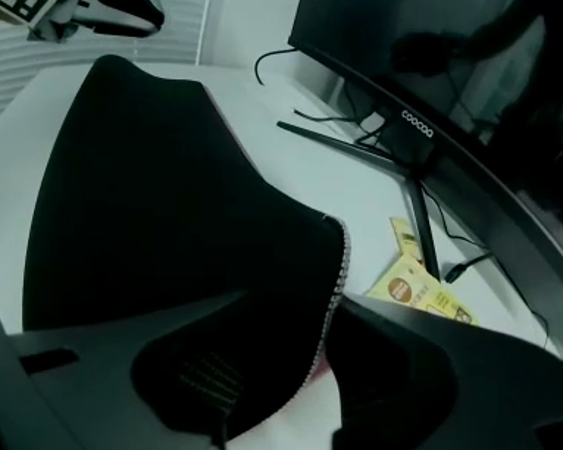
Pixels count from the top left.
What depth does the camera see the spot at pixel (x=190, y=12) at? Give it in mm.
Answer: 342 mm
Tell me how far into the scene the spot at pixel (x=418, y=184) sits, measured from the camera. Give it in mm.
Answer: 275 mm
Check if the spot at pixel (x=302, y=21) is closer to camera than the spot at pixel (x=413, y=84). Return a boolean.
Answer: false
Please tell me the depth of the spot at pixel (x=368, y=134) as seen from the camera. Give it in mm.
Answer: 352 mm
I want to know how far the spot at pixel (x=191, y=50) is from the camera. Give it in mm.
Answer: 416 mm
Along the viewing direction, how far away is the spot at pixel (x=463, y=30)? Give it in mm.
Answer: 115 mm
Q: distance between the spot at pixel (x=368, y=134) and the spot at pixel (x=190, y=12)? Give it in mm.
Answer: 476 mm
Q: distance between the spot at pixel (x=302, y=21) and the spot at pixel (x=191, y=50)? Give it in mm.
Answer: 292 mm
